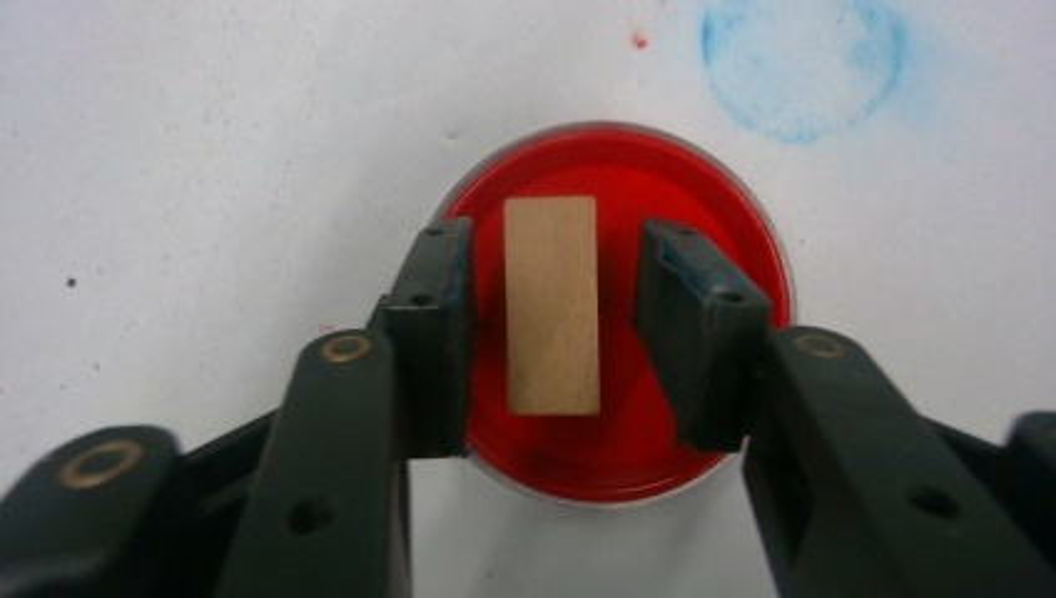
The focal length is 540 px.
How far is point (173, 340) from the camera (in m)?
0.129
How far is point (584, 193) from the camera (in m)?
0.113
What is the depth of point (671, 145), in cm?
11.1
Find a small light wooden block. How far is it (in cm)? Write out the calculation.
Position in the image: (551, 223)
Edge pixels: (549, 197), (554, 414)
Apparent size = sqrt((554 - 549)^2 + (414 - 197)^2) = 217 px
Actual size: about 3.3 cm
Depth = focal length * actual size / apparent size = 540 * 3.3 / 217 = 8.2 cm
